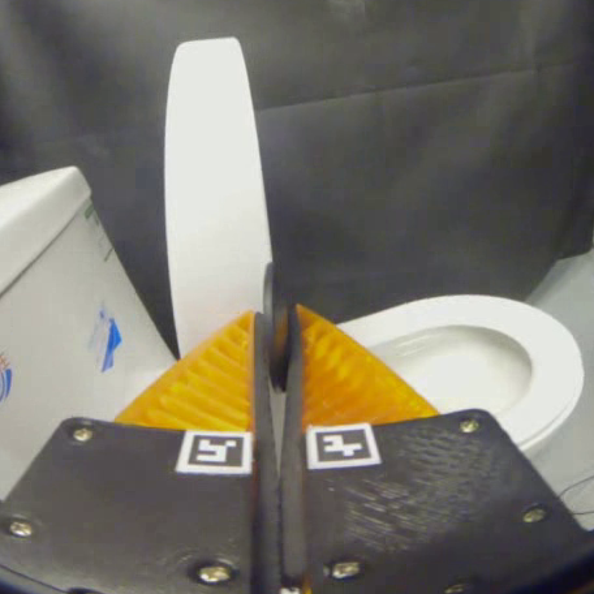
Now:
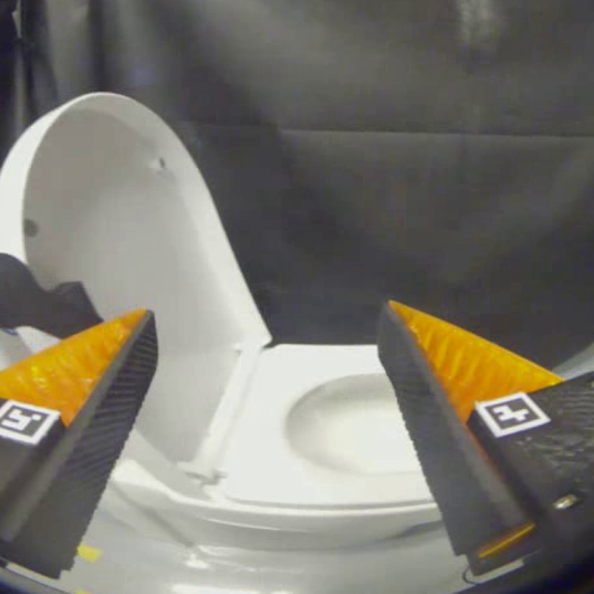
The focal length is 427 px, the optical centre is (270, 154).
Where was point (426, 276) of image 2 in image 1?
[371, 241]
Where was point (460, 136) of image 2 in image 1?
[370, 95]
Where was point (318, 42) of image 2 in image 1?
[210, 23]
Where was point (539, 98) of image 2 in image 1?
[439, 48]
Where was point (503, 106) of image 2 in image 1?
[406, 60]
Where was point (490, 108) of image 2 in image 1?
[394, 64]
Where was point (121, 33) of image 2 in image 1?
out of view
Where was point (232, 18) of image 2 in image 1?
[115, 11]
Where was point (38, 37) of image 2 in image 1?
out of view
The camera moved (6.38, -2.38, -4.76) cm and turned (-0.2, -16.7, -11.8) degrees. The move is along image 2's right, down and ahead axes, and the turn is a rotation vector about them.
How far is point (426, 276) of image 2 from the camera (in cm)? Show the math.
Match in image 1: (371, 241)
Lens distortion: too large to triangulate
Estimated depth ≈ 72.6 cm
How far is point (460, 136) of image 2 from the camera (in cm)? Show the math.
Match in image 1: (370, 95)
Lens distortion: too large to triangulate
Estimated depth ≈ 67.6 cm
